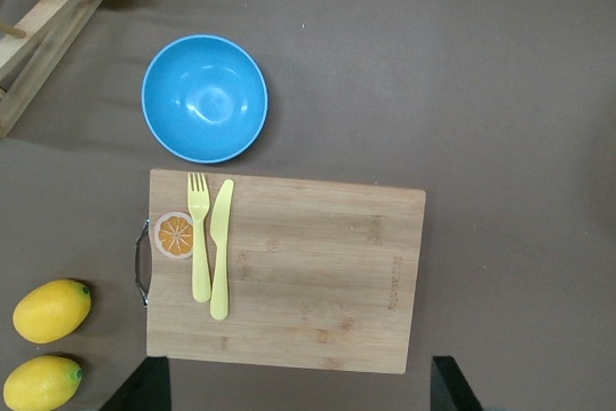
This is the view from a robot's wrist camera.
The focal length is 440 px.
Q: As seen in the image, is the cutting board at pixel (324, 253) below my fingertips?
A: no
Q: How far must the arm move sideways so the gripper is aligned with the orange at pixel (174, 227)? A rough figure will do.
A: 176 mm to the left
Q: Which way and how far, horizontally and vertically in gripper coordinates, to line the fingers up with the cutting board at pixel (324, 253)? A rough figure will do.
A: 3 mm to the right, 38 mm down
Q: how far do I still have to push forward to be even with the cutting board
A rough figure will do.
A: 374 mm
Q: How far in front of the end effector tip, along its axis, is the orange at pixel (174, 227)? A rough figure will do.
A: 365 mm
